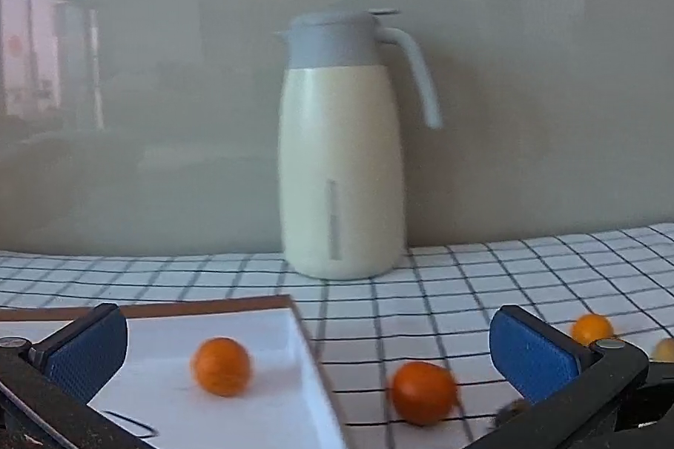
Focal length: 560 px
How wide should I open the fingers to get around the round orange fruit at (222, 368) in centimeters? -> 4.0 centimetres
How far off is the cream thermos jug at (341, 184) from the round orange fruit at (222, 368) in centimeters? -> 25.4 centimetres
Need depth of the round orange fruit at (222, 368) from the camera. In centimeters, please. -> 34.1 centimetres
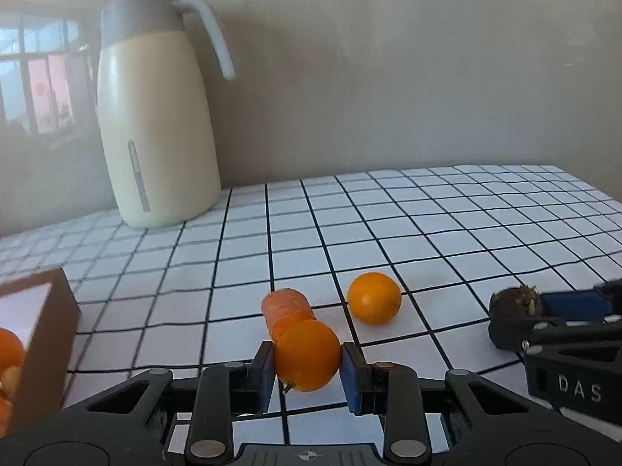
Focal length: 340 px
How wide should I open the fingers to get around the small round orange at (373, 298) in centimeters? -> 3.3 centimetres
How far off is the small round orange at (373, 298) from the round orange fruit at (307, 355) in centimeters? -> 7.3 centimetres
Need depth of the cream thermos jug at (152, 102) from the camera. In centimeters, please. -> 29.3 centimetres
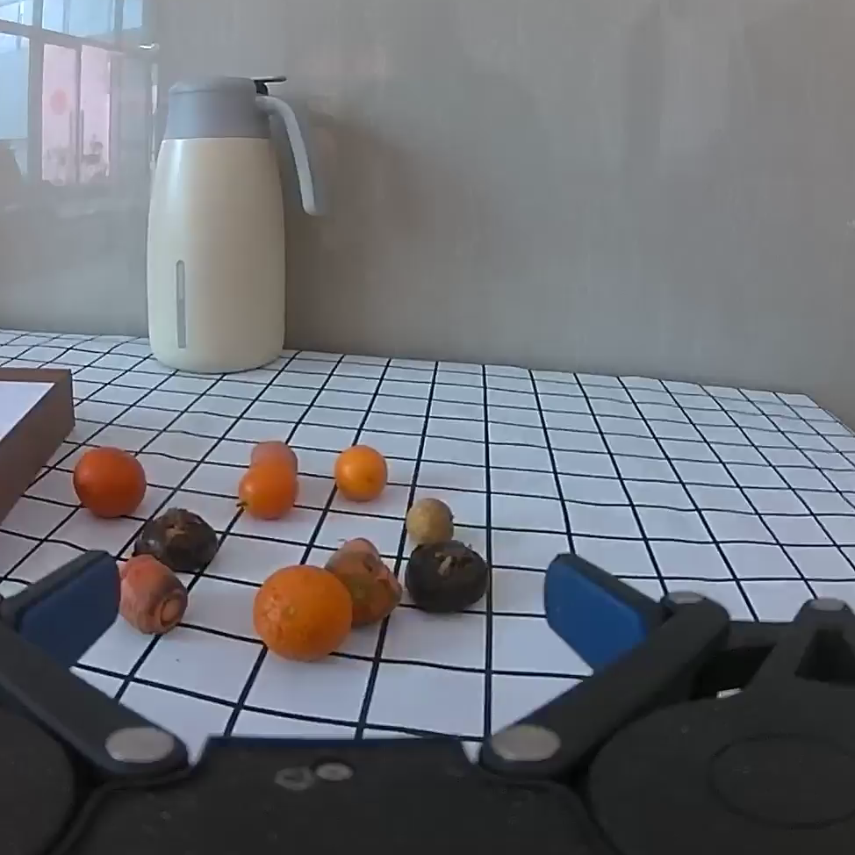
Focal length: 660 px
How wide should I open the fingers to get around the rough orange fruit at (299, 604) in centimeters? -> 4.0 centimetres
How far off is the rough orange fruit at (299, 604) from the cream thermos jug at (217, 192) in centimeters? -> 41.5 centimetres
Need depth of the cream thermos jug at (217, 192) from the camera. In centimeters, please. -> 55.5 centimetres
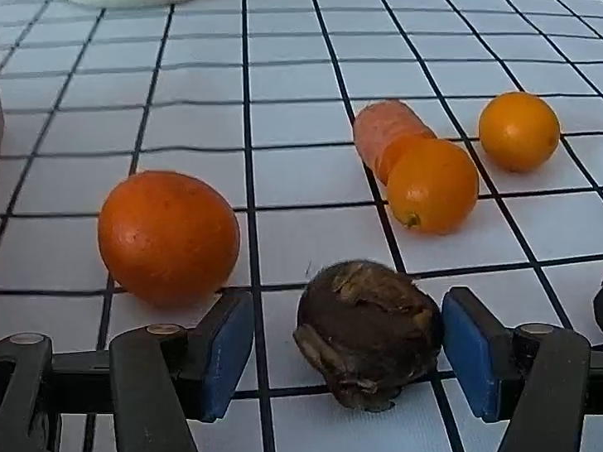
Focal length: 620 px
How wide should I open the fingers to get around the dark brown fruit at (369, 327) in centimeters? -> 3.2 centimetres
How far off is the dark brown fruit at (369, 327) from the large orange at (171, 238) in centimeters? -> 6.1 centimetres
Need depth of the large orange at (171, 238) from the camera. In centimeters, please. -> 16.5 centimetres
